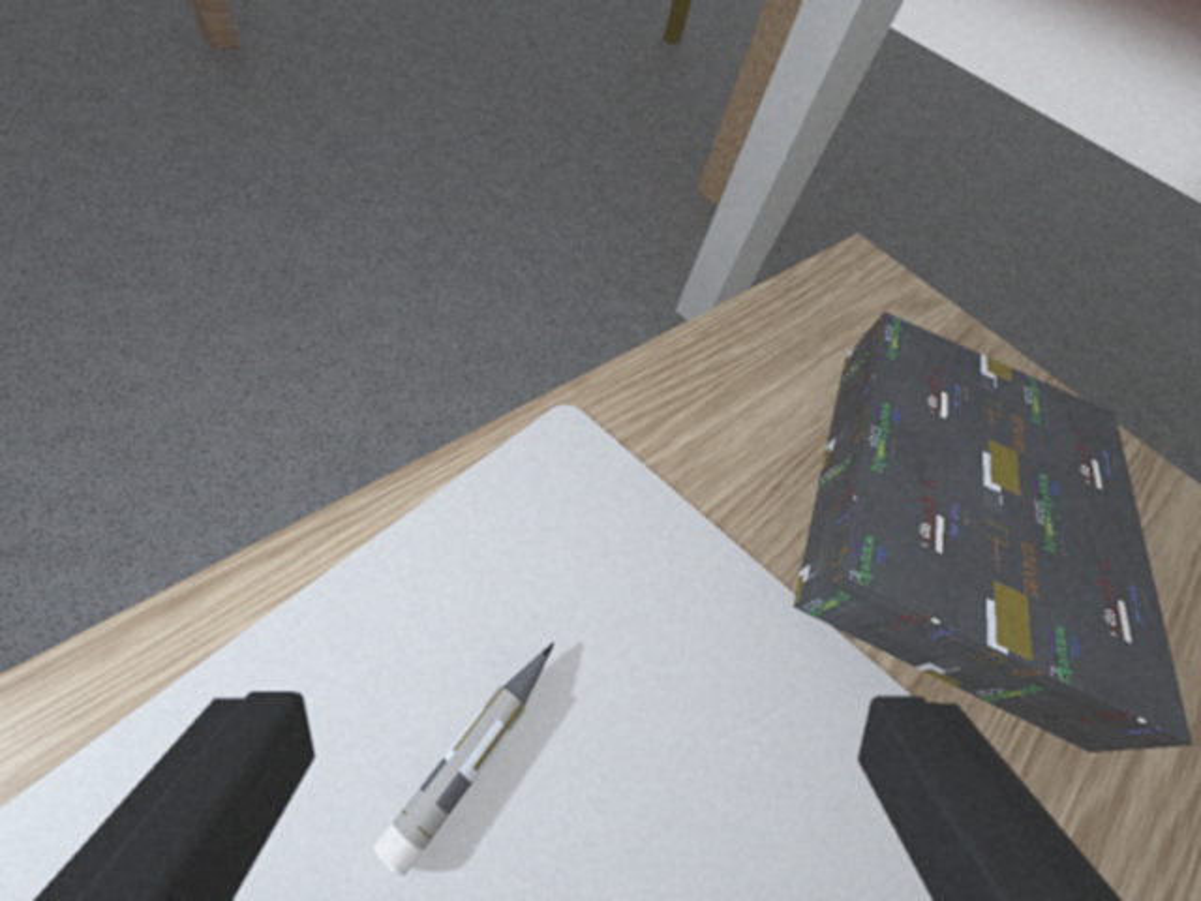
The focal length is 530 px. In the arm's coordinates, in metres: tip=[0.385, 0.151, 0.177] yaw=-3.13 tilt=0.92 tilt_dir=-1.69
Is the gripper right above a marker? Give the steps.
Marker: pixel (458, 770)
Where the gripper would land if it went straight down: (513, 772)
Offset right in the image ~ -0.025 m
Offset up in the image ~ 0.000 m
Image right, in the arm's axes = (cos(yaw), sin(yaw)) = (cos(-3.13), sin(-3.13)) = (-1.000, -0.012)
Image up, in the arm's axes = (-sin(yaw), cos(yaw)) = (0.012, -1.000)
Move = offset right * image right + offset up * image up = -0.025 * (-1.000, -0.012) + 0.000 * (0.012, -1.000) = (0.025, 0.000) m
Goal = tip + move = (0.385, 0.151) + (0.025, 0.000) = (0.410, 0.151) m
Distance to move = sqrt(0.025**2 + 0.000**2) = 0.025 m
Lined up (within 0.02 m)? 0.025 >= 0.02, so no
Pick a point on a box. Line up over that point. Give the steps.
Box: pixel (991, 541)
Where the gripper would land if it went straight down: (513, 772)
Offset right in the image ~ 0.271 m
Offset up in the image ~ 0.121 m
Image right, in the arm's axes = (cos(yaw), sin(yaw)) = (cos(-3.13), sin(-3.13)) = (-1.000, -0.012)
Image up, in the arm's axes = (-sin(yaw), cos(yaw)) = (0.012, -1.000)
Move = offset right * image right + offset up * image up = 0.271 * (-1.000, -0.012) + 0.121 * (0.012, -1.000) = (-0.270, -0.124) m
Goal = tip + move = (0.385, 0.151) + (-0.270, -0.124) = (0.115, 0.027) m
Distance to move = sqrt((-0.270)**2 + (-0.124)**2) = 0.297 m
Lined up before the move (within 0.02 m)? 0.297 >= 0.02, so no
